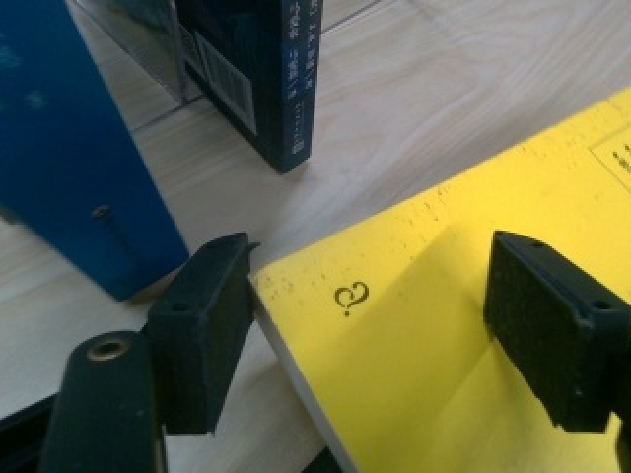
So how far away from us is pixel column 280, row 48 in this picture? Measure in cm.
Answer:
12.0 centimeters
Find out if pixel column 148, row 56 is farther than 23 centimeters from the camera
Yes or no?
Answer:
No
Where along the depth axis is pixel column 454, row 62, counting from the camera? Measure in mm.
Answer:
232 millimeters
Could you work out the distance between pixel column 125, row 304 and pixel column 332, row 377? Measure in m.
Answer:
0.087 meters
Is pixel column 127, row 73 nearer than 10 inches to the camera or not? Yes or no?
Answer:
Yes
